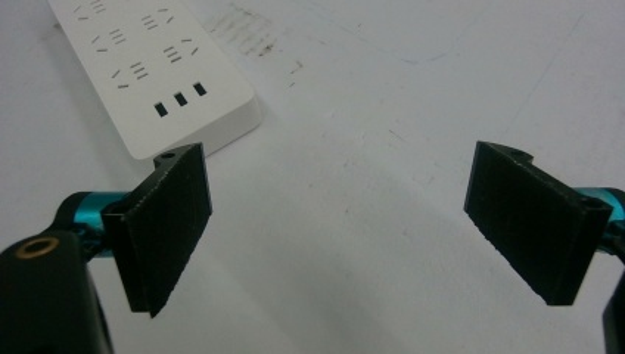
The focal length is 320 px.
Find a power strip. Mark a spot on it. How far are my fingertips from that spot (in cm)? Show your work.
Where the fingertips would meet: at (337, 195), depth: about 11.2 cm
Power strip: at (158, 70), depth: about 21.9 cm
Ahead = object depth - fingertip depth = 21.9 - 11.2 = 10.7 cm
Right of the fingertips: about -11.4 cm
Down from the fingertips: about -8.0 cm
Distance = sqrt(ahead^2 + right^2 + down^2) = sqrt(10.7^2 + (-11.4)^2 + (-8.0)^2) = 17.6 cm
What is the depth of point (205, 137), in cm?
20.5
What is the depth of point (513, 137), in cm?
22.3
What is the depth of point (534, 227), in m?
0.08
